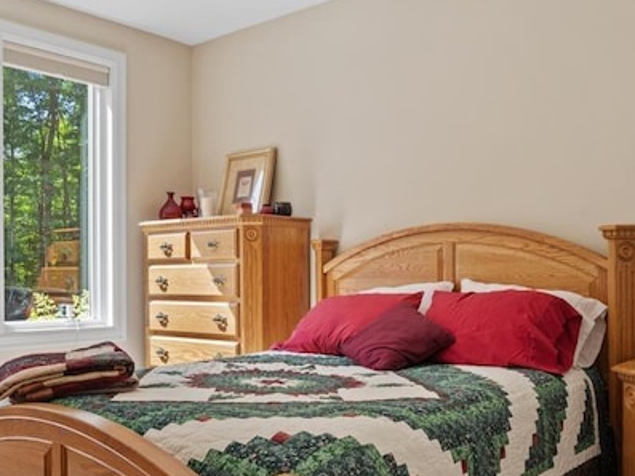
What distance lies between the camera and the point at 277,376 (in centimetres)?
252

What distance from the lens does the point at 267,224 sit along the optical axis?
12.6 feet

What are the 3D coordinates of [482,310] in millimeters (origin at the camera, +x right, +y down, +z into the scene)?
(653, 290, 2908)

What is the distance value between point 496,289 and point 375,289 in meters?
0.70

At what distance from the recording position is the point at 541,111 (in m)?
3.31

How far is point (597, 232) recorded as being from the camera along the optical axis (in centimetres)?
312

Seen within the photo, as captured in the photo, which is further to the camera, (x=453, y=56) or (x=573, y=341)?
(x=453, y=56)

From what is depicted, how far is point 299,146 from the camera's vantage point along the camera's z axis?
4233 mm

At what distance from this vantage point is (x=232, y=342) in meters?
3.79

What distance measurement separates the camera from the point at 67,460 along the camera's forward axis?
1749mm

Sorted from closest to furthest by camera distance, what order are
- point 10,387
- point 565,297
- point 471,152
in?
point 10,387, point 565,297, point 471,152

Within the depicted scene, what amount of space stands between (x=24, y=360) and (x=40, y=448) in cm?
58

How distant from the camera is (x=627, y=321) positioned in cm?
293

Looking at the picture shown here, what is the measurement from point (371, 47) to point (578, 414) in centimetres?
221

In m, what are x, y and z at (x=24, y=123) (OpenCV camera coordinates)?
(-1.63, -0.64, 4.02)

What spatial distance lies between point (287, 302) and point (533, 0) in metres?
1.92

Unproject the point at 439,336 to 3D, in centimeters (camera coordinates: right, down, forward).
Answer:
(47, 38, 285)

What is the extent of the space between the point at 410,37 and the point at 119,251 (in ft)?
6.87

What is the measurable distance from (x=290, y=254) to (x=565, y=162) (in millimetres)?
1517

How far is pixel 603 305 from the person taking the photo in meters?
2.97

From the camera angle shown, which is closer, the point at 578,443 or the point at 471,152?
the point at 578,443

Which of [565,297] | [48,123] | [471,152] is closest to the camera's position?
[565,297]

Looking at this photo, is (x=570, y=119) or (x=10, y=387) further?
(x=570, y=119)
